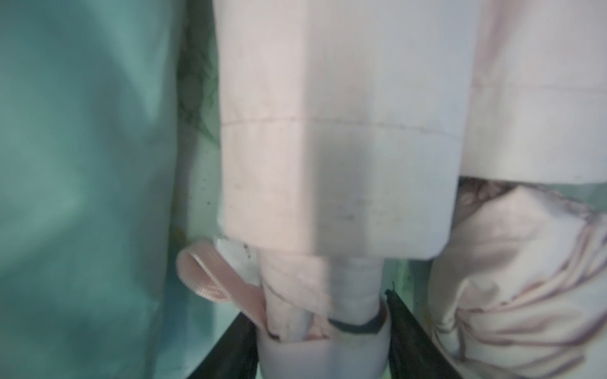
Tell me how far into the scene the mint green sleeve at <82, 165> sits, measured from the camera.
4.2 centimetres
From this vantage point, how far off is pixel <205, 339>?
9.4 centimetres
Tell me the distance from the viewpoint to pixel <236, 261>.
9.0 centimetres
the camera and pixel <189, 220> less than 5.8 centimetres apart? (Y/N)
N
Determine whether pixel <208, 187> is positioned at a distance of less than 10 centimetres from the camera. (Y/N)
Y
